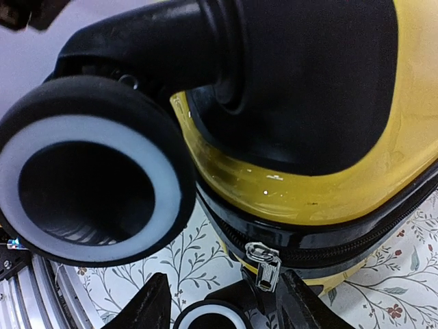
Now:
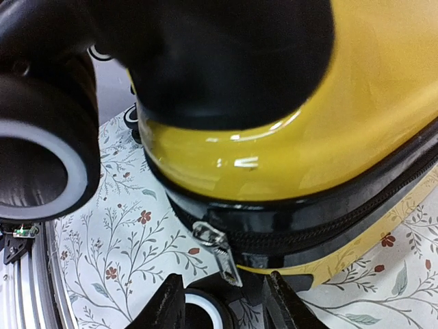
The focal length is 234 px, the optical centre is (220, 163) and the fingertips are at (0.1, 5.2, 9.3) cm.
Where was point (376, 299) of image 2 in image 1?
[401, 275]
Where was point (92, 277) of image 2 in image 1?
[129, 292]
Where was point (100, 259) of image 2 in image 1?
[135, 271]
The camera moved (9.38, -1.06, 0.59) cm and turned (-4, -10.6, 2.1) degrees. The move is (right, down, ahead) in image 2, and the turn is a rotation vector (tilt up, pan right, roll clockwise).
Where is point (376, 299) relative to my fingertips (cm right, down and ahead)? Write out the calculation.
In image 1: (401, 275)
Lens distortion: too large to triangulate
Estimated depth ≈ 13.2 cm
Right of the camera ≈ 12.1 cm
Down from the camera ≈ 10.6 cm
Offset = (right, down, depth) − fingertips = (12.1, 10.6, 13.2) − (0.1, 5.2, 9.3) = (12.0, 5.4, 3.9) cm
Between the fingers? no
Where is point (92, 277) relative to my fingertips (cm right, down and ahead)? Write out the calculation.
In image 1: (129, 292)
Lens distortion: too large to triangulate
Estimated depth ≈ 21.0 cm
Right of the camera ≈ -14.1 cm
Down from the camera ≈ 12.6 cm
Offset = (right, down, depth) − fingertips = (-14.1, 12.6, 21.0) − (0.1, 5.2, 9.3) = (-14.2, 7.4, 11.7) cm
Between the fingers? no
